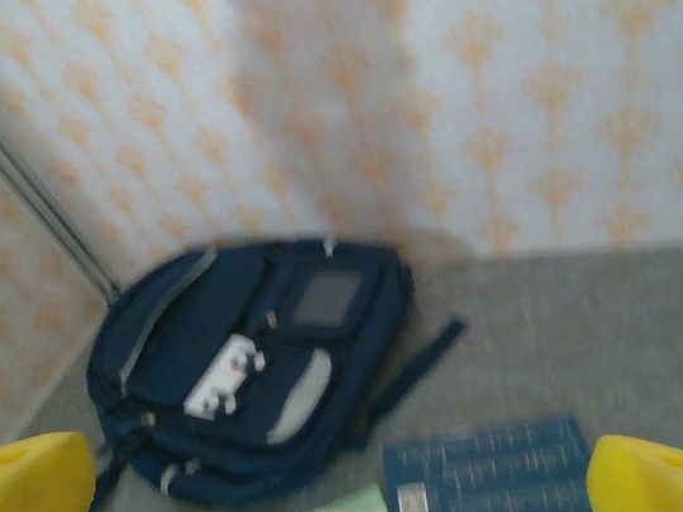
**Question:** How far is the surface at x=262, y=328 from the surface at x=160, y=333? Report lengths in inches. Digits only.
**Answer:** 5.9

**Question:** closest to cam between the surface at x=612, y=493 and the surface at x=220, y=379?
**Answer:** surface at x=612, y=493

**Question:** Ranking the bag at x=234, y=352 and the surface at x=589, y=372 by distance from the camera, which comes out farther?
**Answer:** bag at x=234, y=352

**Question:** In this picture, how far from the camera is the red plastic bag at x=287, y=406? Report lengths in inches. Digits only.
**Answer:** Not in frame.

